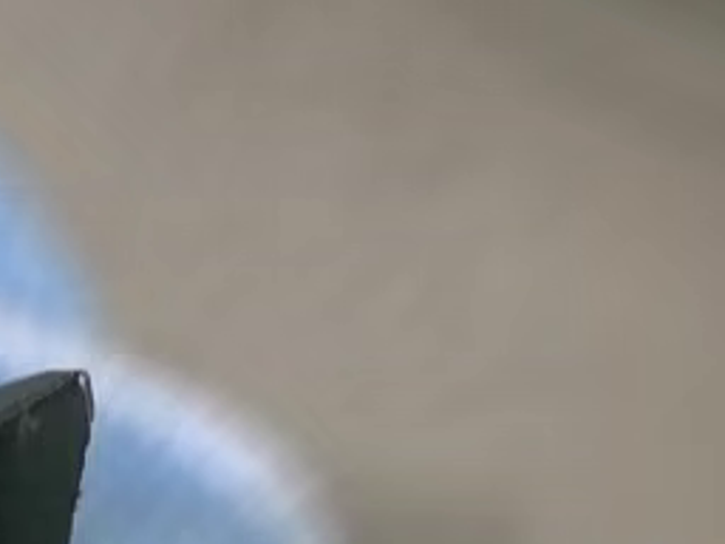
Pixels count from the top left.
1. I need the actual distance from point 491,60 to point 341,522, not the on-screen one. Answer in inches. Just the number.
4.8
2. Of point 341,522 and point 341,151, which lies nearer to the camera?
point 341,522
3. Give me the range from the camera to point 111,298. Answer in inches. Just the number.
7.1
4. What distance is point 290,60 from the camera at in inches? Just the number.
9.2
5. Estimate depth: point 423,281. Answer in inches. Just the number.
7.7
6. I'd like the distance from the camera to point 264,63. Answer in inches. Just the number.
9.1
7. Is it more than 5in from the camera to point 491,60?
Yep
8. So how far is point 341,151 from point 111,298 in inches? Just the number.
2.3
